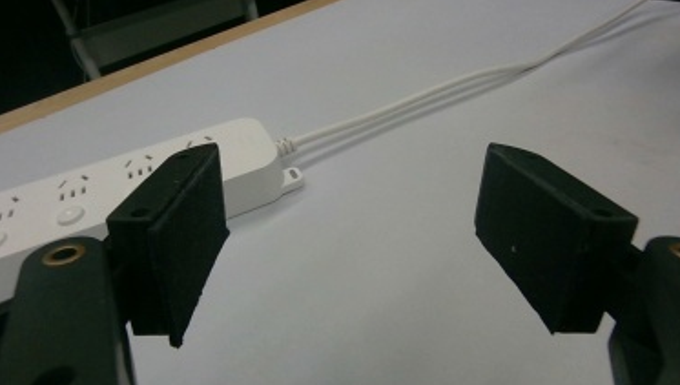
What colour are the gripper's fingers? Black
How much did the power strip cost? The photo can't tell
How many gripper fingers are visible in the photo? Two
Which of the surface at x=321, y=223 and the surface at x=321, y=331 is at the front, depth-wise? The surface at x=321, y=331
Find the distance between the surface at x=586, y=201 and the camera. Approximately 3.2 inches
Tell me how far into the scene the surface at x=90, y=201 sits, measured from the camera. Approximately 9.3 inches
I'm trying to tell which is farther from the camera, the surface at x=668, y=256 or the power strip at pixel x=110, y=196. The power strip at pixel x=110, y=196
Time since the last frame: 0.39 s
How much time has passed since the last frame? 0.39 s
